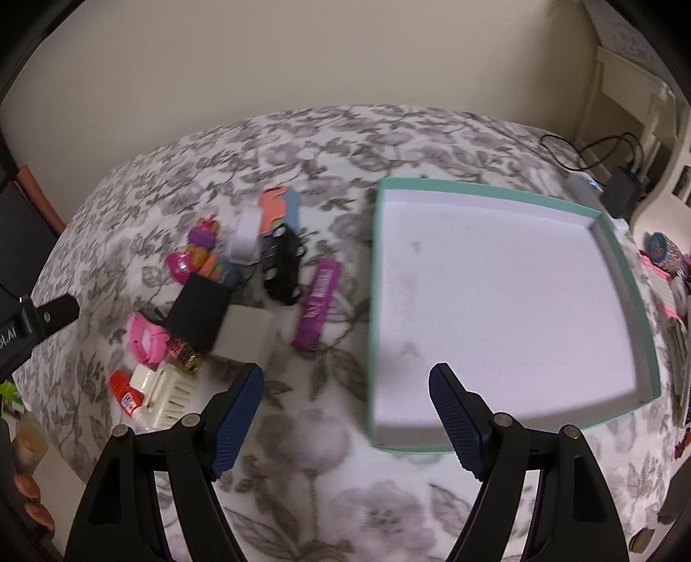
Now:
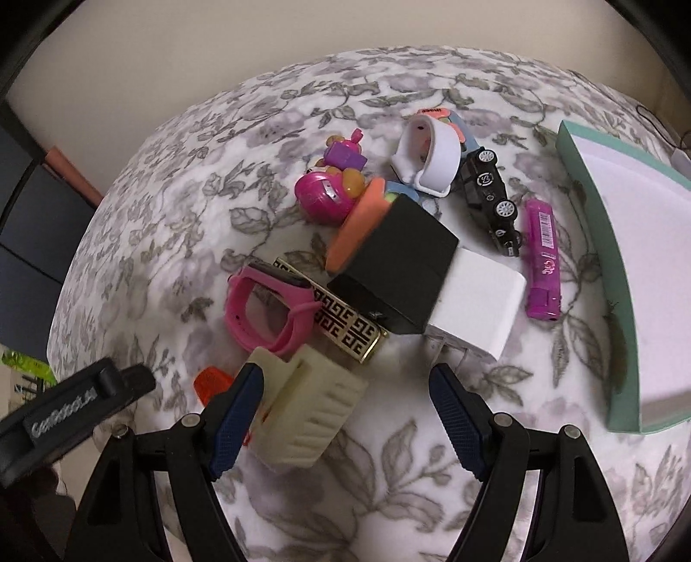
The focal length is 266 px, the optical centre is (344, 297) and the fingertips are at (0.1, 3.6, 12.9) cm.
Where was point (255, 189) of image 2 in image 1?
[159, 253]
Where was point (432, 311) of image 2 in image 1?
[213, 341]
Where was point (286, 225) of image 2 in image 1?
[169, 283]
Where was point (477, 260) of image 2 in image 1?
[243, 310]
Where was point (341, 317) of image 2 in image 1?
[178, 343]
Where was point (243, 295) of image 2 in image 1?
[140, 328]
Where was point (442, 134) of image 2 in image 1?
[245, 221]
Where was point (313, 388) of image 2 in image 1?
[168, 384]
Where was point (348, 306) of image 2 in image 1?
[180, 337]
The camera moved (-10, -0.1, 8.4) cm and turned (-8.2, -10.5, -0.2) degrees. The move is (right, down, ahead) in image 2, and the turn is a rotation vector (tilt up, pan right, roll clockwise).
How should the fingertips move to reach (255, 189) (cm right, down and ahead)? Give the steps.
Same point in image 1: (159, 253)
Lens distortion: too large to triangulate
Depth by eye ~ 21.3 cm
Right of the camera ~ -7.9 cm
Down from the camera ~ -9.5 cm
Offset = (right, down, depth) - fingertips = (-7.9, -9.5, 21.3) - (0.1, 3.6, 12.9) = (-8.0, -13.1, 8.4) cm
Would the fingertips close on that exact spot? no
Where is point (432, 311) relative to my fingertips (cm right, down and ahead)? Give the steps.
Same point in image 1: (213, 341)
Lens distortion: too large to triangulate
Depth by eye ~ 10.9 cm
Right of the camera ~ 3.8 cm
Down from the camera ~ 0.6 cm
Offset = (right, down, depth) - fingertips = (3.8, 0.6, 10.9) - (0.1, 3.6, 12.9) = (3.7, -3.0, -2.0) cm
Would the fingertips close on that exact spot? no
